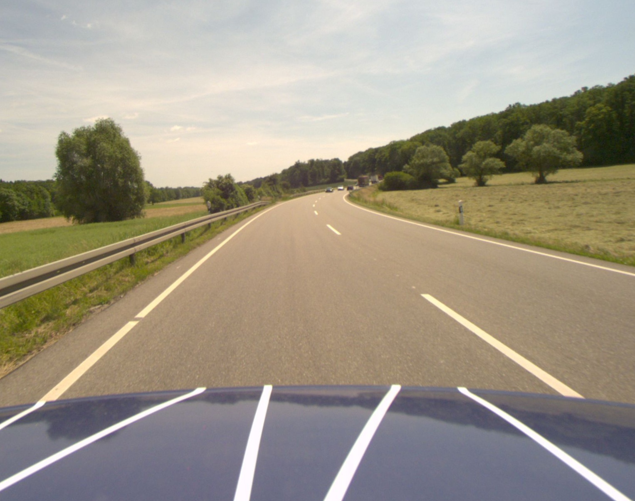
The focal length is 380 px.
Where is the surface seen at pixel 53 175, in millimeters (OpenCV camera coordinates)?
(-36504, -10021, 46818)

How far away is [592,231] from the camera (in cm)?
2153

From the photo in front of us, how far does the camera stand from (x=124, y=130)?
5354cm

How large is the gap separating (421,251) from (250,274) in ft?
16.3

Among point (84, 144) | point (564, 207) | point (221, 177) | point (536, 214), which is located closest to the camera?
point (536, 214)

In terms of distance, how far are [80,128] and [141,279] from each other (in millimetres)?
56860

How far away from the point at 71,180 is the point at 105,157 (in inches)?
213

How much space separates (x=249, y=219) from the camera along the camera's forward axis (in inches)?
859

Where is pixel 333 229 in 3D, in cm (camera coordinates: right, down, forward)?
(53, -92, 1636)

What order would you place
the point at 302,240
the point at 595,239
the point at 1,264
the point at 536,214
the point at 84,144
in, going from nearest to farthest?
the point at 302,240 → the point at 1,264 → the point at 595,239 → the point at 536,214 → the point at 84,144

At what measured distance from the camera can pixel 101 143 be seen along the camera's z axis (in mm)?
48165

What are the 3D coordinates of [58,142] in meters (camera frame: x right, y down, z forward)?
(-36.59, -14.89, 47.32)

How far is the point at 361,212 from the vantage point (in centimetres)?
2737

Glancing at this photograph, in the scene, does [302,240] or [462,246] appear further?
[302,240]

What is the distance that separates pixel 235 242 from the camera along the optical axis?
492 inches

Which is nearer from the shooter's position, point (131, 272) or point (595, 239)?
point (131, 272)

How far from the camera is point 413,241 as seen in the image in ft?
41.2

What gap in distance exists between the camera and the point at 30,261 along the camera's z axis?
51.1 feet

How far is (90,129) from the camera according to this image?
1992 inches

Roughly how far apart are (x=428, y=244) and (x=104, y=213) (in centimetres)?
5215

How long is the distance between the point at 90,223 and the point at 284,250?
45.3 metres

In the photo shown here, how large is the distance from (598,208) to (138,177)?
2083 inches
